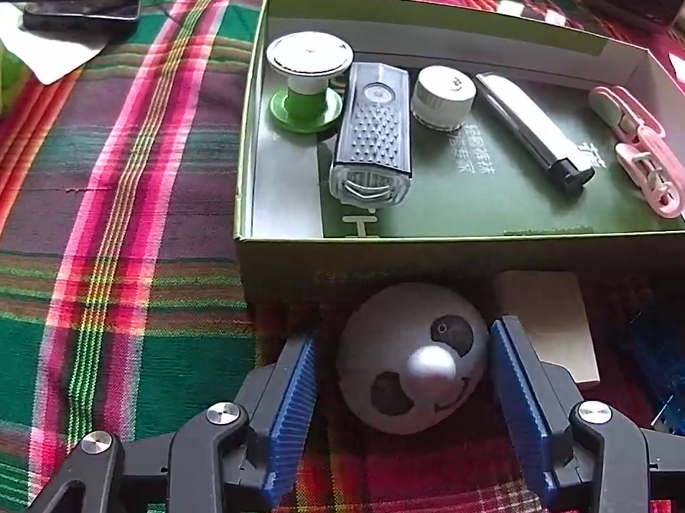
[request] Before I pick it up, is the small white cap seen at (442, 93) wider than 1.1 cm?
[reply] yes
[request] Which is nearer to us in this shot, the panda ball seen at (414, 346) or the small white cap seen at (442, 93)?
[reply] panda ball
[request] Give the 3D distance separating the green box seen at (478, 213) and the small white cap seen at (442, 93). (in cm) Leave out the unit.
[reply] 5.6
